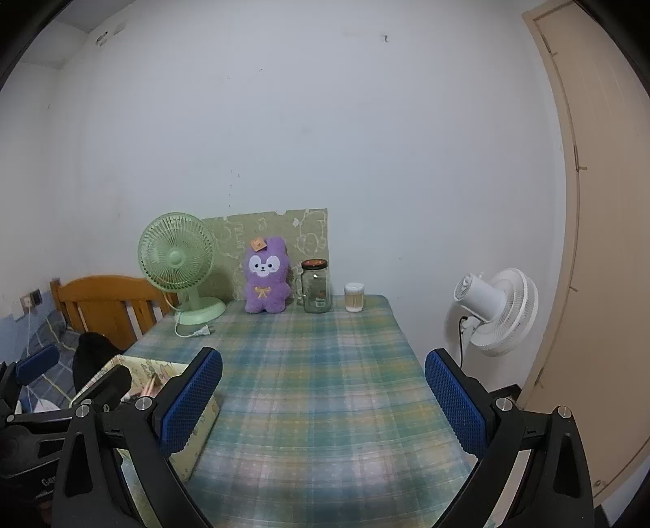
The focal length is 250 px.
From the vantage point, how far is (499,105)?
23.27 inches

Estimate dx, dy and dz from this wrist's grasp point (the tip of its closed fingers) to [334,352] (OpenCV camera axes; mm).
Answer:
(22, 117, 383)

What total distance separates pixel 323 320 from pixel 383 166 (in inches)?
19.08

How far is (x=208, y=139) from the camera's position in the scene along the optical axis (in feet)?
2.107

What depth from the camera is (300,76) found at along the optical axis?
58.5cm

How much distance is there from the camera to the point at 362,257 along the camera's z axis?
77.4 centimetres

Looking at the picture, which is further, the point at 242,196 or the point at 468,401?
the point at 242,196

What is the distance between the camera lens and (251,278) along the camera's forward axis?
697mm

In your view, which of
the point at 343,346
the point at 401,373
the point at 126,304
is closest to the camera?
the point at 401,373

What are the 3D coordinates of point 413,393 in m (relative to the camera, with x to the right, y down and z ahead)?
(0.154, 0.193, 0.376)

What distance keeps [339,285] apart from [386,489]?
24.86 inches

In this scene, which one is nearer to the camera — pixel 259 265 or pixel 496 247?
pixel 259 265

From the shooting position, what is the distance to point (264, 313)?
712 millimetres

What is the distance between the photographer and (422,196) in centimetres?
71.5

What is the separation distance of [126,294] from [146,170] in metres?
0.484

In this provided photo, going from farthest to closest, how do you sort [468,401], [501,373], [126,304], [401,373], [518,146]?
1. [501,373]
2. [126,304]
3. [518,146]
4. [401,373]
5. [468,401]

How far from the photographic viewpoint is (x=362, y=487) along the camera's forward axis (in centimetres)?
22.4

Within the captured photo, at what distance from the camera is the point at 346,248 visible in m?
0.765

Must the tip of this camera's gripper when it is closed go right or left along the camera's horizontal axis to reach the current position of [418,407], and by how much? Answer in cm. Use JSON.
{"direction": "right", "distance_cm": 15.1}

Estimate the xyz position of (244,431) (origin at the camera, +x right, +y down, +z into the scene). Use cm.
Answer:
(-11.9, 22.8, 31.5)

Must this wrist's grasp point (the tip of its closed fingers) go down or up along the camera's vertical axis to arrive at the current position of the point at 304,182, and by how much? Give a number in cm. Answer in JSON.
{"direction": "up", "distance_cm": 32.5}

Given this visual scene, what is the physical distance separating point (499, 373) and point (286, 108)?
1.453 m

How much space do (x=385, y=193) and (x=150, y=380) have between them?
0.756 meters

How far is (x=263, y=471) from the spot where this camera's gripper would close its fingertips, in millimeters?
257

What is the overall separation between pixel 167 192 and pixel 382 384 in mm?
839

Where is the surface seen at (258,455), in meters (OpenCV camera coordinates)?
(-0.089, 0.241, 0.274)

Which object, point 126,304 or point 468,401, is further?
point 126,304
